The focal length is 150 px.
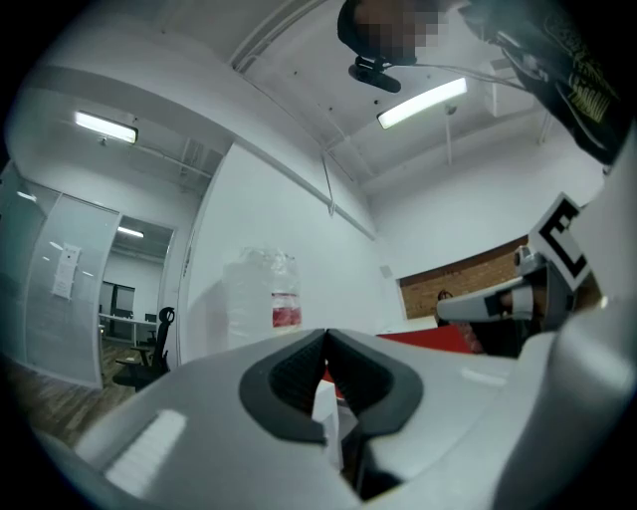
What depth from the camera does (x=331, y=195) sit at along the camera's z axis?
1455mm

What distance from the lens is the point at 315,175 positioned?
1325mm

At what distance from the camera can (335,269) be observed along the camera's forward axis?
1.218 m

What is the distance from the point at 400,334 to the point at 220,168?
6.015 ft

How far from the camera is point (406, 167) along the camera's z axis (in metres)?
2.003

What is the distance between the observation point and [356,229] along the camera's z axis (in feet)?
6.170

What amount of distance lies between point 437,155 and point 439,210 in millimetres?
891

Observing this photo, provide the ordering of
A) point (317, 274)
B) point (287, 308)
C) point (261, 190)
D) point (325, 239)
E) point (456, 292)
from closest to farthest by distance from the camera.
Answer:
1. point (287, 308)
2. point (261, 190)
3. point (317, 274)
4. point (325, 239)
5. point (456, 292)

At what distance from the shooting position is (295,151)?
1184 mm

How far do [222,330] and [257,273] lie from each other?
31.0cm

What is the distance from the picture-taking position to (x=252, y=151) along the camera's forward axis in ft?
2.792

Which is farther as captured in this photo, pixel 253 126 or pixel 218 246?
pixel 253 126

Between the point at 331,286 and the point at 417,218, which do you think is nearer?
the point at 331,286

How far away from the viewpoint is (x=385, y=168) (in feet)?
6.885

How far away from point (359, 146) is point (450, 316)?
7.528ft

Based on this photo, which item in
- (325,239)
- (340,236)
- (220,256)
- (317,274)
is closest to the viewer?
(220,256)

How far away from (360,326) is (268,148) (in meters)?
1.632

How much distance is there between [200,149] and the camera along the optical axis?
1.486 m

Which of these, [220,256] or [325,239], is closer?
[220,256]

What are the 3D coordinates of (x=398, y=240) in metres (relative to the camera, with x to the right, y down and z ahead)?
(1.222, -0.229, 2.188)

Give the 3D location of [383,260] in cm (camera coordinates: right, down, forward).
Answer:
(100.2, 8.4, 227.4)

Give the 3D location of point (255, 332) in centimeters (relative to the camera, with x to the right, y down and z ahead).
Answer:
(-17.4, 20.7, 35.9)

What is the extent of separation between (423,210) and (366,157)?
1177mm
